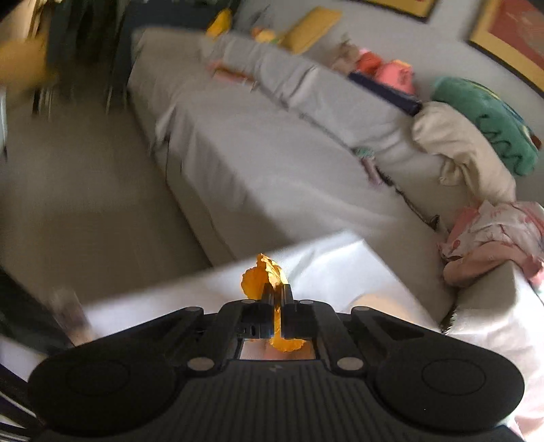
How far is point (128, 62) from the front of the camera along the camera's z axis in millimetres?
1345

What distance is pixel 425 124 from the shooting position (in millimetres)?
700

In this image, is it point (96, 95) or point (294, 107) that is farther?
point (96, 95)

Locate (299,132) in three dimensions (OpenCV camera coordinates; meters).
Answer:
(0.089, -0.351, 0.875)

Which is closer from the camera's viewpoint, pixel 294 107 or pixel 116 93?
pixel 294 107

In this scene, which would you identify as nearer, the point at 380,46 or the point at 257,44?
the point at 380,46

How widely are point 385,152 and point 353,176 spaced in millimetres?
247

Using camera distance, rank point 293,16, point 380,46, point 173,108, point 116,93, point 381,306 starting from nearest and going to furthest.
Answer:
1. point 381,306
2. point 173,108
3. point 380,46
4. point 293,16
5. point 116,93

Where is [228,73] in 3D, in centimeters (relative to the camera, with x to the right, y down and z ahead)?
(-24.0, -81.5, 114.1)

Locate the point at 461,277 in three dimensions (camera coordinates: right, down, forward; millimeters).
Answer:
(452, 118, 482)

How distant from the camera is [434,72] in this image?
808 mm

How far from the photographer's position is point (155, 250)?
2.782ft

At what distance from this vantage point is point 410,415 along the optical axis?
0.037 meters

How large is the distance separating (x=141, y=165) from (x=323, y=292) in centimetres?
117.9

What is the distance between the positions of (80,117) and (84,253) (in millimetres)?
1226

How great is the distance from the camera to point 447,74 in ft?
2.513

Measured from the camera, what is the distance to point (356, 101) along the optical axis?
0.930 metres

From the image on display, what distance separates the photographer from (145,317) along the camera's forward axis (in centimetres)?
18.9

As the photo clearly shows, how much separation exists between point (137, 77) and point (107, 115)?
0.387 metres

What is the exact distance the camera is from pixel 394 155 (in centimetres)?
84.7

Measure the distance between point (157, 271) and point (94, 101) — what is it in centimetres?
171.2

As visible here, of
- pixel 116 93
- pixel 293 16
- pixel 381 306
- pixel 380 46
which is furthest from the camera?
pixel 116 93

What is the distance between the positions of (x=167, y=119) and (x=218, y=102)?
208 mm
